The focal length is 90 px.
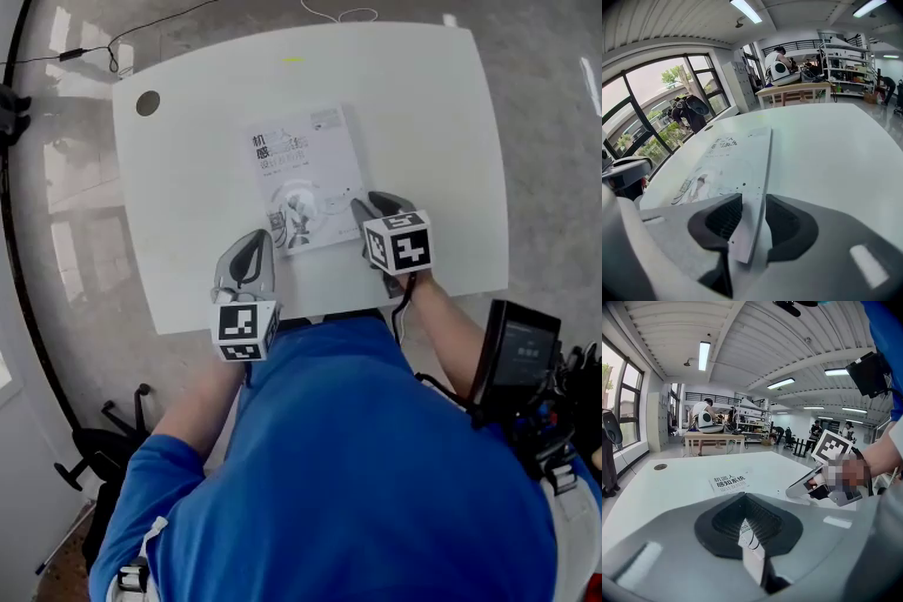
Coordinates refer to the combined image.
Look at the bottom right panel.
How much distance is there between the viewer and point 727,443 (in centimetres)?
234.1

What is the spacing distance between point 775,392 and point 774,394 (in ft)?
0.870

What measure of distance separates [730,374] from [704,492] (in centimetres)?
402.9

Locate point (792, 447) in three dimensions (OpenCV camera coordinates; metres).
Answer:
(2.100, -0.225, 4.473)

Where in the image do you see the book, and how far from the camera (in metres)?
[729, 481], 0.276 metres

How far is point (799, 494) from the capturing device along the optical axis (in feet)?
0.661

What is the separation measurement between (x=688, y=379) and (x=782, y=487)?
15.219 feet

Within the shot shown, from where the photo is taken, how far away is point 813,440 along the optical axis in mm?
3239

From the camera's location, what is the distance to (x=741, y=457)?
19.79 inches

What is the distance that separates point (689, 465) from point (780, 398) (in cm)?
553.9

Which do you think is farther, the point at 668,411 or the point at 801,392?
the point at 801,392

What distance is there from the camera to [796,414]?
5.670 meters

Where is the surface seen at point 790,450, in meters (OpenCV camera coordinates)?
(1.913, -0.042, 4.350)

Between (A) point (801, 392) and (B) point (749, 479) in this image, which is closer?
(B) point (749, 479)

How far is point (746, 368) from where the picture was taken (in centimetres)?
230.5

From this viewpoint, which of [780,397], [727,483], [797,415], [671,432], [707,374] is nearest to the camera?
[727,483]

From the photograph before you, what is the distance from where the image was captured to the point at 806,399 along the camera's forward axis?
4.166 meters

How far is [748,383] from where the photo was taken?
3479 millimetres
